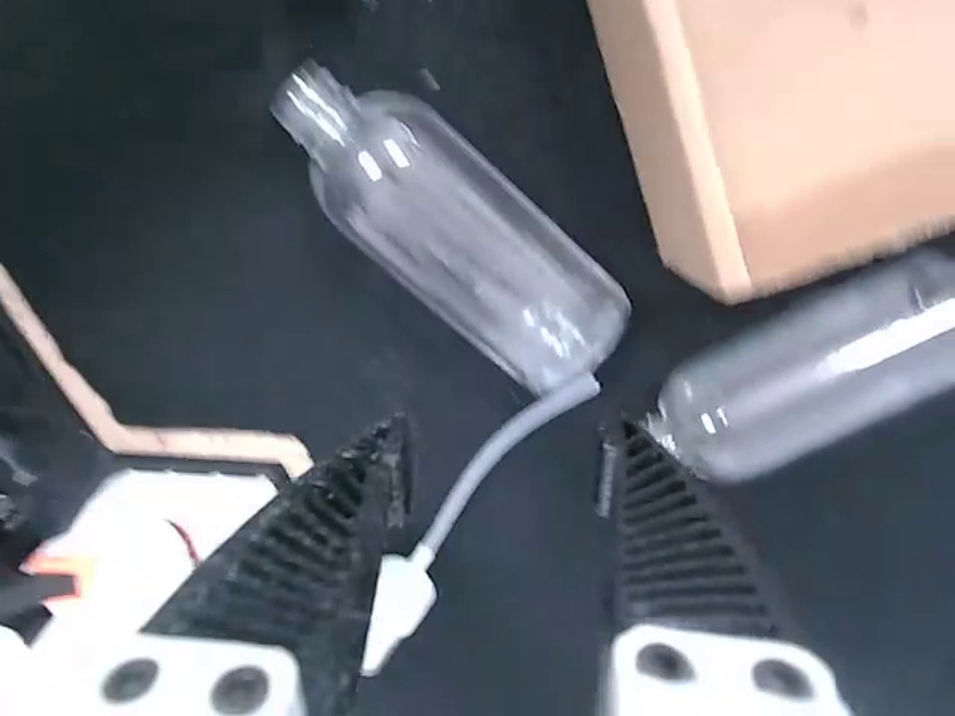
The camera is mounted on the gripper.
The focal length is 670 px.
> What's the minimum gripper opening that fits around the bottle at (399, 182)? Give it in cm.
4.2 centimeters.
